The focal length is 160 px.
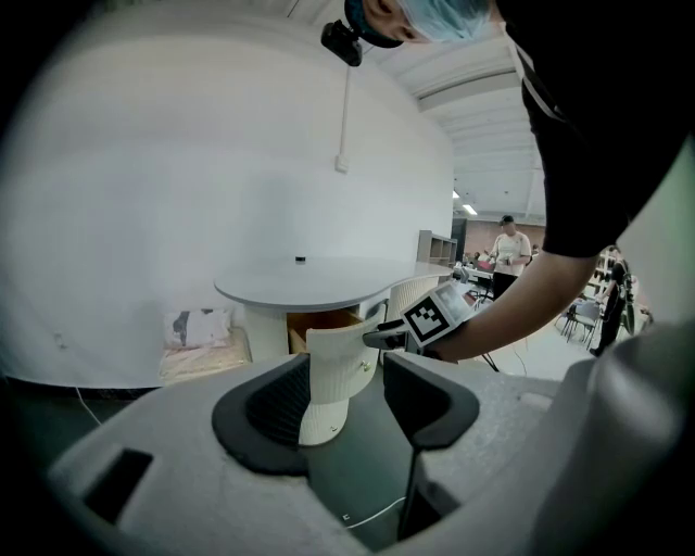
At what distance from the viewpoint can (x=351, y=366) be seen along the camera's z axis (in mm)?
326

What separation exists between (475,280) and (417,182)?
390.3cm

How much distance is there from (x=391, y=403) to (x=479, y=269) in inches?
175.43

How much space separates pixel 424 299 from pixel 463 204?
5660mm

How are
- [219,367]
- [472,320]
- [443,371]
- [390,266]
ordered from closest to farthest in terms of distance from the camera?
1. [443,371]
2. [472,320]
3. [219,367]
4. [390,266]

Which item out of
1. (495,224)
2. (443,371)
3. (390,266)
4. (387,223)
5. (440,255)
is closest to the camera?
(443,371)

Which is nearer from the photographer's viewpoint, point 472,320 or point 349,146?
point 472,320

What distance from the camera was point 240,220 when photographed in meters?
0.653

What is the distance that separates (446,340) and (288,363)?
0.230 m

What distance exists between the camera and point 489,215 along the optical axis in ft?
13.532

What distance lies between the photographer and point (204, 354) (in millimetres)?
483

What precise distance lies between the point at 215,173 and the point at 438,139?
7.958 feet

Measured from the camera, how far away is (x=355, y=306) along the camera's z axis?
0.549m

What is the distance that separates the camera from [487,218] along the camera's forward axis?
4.189m

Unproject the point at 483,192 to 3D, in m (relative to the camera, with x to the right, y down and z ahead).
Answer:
(3.532, -2.175, 3.269)

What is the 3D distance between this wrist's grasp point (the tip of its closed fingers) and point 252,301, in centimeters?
24.5

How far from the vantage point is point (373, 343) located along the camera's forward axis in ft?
1.008

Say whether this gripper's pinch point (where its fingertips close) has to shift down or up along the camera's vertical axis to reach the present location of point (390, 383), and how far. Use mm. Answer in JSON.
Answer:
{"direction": "down", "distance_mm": 21}

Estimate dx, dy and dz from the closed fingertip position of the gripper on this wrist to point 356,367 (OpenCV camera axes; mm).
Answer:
(12, 150, 226)

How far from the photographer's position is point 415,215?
4.788 ft

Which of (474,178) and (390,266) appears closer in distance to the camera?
(390,266)

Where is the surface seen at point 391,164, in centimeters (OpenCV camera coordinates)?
(35.1, -90.1, 114.9)

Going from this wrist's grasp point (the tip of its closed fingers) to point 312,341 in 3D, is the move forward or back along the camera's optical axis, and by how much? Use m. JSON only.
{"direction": "forward", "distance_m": 0.172}

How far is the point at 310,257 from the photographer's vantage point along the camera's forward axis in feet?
2.884

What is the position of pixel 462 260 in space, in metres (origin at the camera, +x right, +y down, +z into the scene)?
(1.813, -0.257, 2.294)

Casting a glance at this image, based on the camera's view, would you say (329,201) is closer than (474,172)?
Yes

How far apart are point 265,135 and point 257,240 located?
539 millimetres
